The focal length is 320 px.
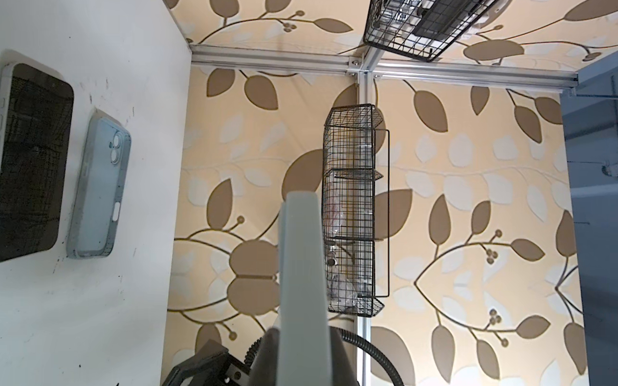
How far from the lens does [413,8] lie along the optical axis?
1.012 feet

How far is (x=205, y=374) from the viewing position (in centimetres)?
25.6

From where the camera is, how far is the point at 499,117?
0.809 m

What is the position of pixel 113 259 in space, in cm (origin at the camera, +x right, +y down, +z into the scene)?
(-25.8, 8.0, 42.4)

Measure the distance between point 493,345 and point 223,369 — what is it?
705mm

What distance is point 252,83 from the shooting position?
2.504 feet

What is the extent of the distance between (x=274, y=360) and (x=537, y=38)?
0.826 m

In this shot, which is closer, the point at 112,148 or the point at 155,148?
the point at 112,148

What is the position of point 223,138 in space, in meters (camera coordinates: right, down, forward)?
(-0.204, -0.123, 0.746)

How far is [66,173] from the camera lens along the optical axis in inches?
12.48

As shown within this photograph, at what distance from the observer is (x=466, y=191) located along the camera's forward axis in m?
0.783

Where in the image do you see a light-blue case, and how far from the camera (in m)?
(101, 185), 0.374 m

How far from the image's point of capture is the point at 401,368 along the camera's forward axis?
735 mm

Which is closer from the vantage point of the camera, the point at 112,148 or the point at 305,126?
the point at 112,148

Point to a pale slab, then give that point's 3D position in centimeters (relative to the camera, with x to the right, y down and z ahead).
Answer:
(302, 275), at (-0.2, 1.7, 7.5)

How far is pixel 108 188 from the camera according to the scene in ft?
1.285

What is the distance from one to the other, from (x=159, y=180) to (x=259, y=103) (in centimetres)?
30.9

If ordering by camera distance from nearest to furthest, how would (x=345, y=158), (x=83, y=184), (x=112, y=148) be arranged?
(x=83, y=184) < (x=112, y=148) < (x=345, y=158)

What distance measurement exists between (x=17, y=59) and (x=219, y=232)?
51.8 cm
